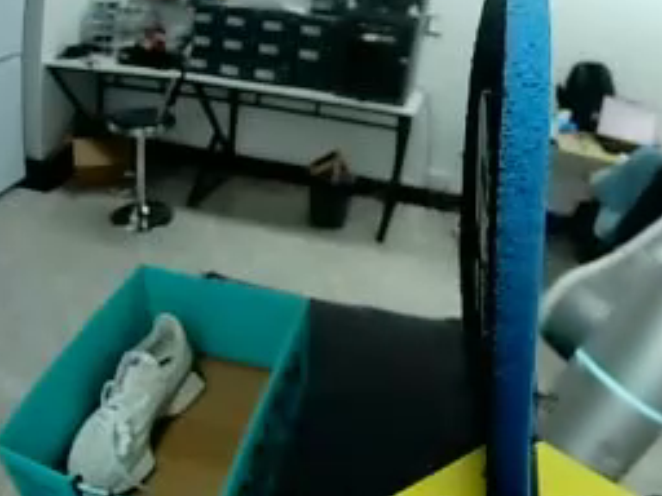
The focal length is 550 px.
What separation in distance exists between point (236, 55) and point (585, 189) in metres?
2.16

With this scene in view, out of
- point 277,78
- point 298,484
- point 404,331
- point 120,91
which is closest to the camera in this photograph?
point 298,484

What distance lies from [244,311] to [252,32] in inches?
89.69

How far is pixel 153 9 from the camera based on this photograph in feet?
10.38

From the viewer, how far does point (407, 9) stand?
2.52 meters

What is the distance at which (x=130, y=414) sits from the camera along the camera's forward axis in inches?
25.73

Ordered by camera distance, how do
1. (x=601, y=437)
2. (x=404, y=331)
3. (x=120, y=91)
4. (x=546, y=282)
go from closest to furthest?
(x=601, y=437), (x=404, y=331), (x=546, y=282), (x=120, y=91)

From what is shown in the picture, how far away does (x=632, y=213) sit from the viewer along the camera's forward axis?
192.9cm

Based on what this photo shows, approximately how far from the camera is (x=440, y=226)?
10.534 feet

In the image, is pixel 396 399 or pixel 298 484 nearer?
pixel 298 484

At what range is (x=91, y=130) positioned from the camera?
338.7 cm

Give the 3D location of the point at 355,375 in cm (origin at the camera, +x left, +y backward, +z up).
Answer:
(-3.4, -88.7, -20.9)

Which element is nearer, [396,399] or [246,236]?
[396,399]

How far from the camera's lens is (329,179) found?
2872mm

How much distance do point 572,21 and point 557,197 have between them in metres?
1.06

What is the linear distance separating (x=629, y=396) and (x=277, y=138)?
3229 millimetres

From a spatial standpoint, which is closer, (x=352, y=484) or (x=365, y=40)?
(x=352, y=484)

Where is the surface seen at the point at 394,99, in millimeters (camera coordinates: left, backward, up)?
(-299, -2697, 751)

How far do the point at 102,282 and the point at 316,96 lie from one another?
1.39m

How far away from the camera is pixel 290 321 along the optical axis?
808mm

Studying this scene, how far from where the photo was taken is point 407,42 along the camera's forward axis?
100.35 inches

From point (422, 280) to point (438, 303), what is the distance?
0.21 metres

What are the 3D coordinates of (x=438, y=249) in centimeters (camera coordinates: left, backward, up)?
(-58.7, -294.9, -0.7)
